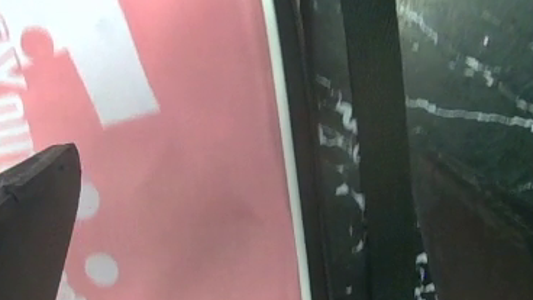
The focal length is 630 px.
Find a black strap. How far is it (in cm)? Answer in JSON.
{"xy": [394, 207], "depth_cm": 24.7}
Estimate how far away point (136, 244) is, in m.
0.216
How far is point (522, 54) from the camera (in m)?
0.227
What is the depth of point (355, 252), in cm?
25.3
